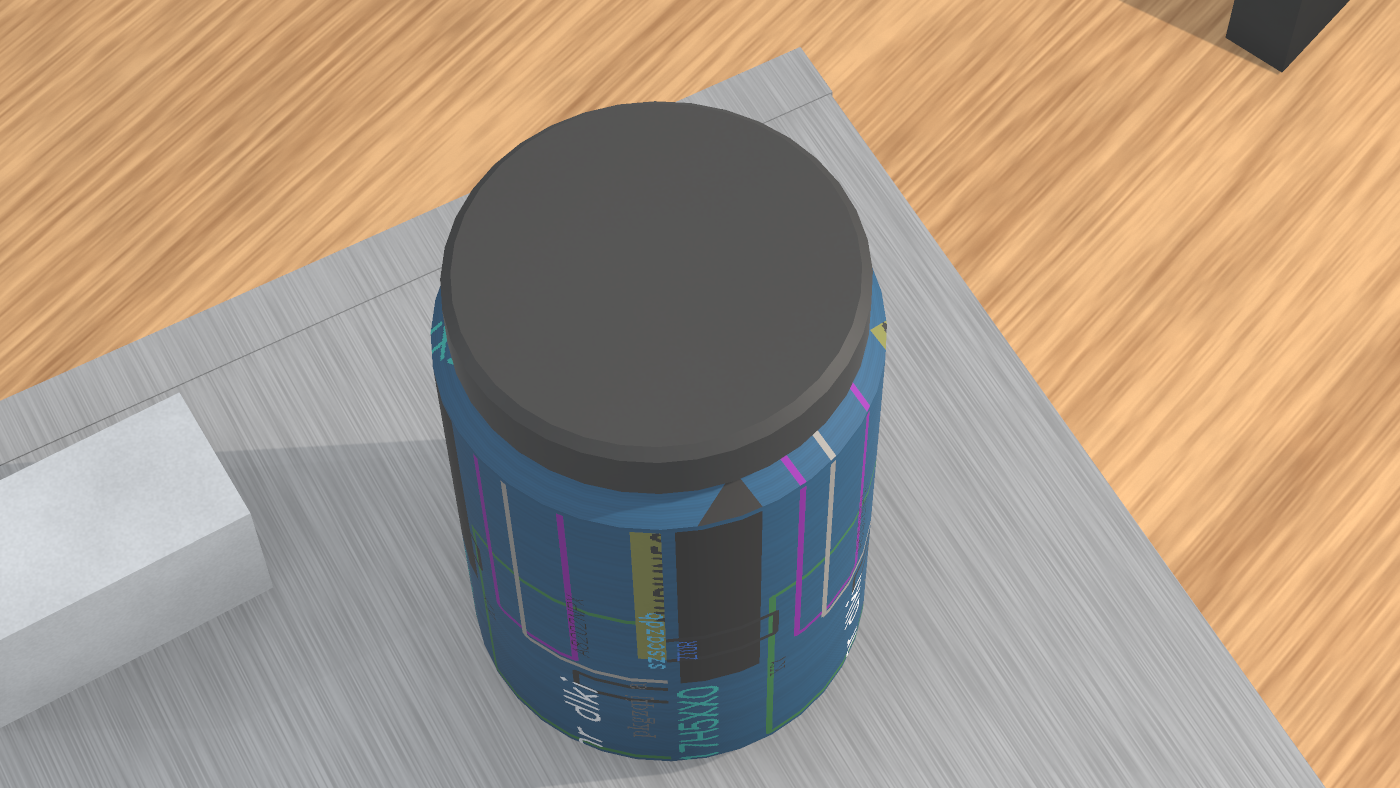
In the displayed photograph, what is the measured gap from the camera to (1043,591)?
608 mm

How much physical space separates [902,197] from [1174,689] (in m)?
0.139

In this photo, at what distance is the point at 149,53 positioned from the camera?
77.31 inches

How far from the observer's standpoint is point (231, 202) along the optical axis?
1897mm

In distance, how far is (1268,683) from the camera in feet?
5.593

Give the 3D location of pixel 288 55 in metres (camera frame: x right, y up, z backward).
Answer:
(-0.289, 0.238, -1.962)

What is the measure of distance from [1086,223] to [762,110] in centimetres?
123.2

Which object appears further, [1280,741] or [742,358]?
[1280,741]

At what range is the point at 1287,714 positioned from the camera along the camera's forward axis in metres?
1.694

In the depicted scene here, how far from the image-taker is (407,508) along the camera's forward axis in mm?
620

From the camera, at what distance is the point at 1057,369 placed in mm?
1822

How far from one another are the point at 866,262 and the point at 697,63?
4.821 ft

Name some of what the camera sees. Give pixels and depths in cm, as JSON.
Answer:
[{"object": "jar", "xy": [662, 424], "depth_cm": 48.2}]

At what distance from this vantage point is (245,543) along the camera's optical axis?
23.20 inches

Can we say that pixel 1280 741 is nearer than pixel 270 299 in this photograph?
Yes

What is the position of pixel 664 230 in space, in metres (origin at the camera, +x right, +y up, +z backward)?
(-0.006, 0.029, -0.503)

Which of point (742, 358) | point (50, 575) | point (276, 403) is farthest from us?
point (276, 403)

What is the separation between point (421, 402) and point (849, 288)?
166 millimetres
